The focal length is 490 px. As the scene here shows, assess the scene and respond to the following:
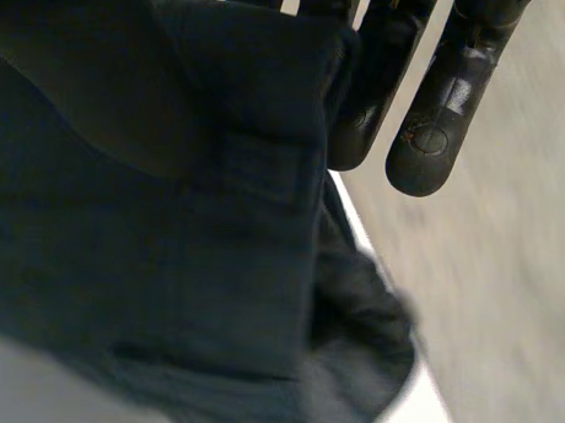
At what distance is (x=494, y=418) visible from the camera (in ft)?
1.927

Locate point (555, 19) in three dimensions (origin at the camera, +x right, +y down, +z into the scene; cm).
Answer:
(32.2, -22.8, 56.2)

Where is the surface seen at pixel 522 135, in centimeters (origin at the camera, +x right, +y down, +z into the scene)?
(28.6, -9.1, 57.8)

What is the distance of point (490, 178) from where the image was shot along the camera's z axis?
59.5 cm

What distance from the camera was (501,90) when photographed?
0.591 metres

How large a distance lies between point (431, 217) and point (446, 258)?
2.12 inches

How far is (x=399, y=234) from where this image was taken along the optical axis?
65.0 centimetres

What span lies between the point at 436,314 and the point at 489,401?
0.370 feet

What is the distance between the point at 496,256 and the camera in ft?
1.934

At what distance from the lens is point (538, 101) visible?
56.9 centimetres

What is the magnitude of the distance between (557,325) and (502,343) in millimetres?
63

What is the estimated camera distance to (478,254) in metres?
0.600

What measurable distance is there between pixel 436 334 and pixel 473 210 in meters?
0.162

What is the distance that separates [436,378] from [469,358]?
0.161 feet

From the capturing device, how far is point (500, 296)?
0.586 metres

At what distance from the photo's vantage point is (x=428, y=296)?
63.0 centimetres

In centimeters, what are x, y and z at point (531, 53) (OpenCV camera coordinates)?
(29.9, -19.0, 57.5)
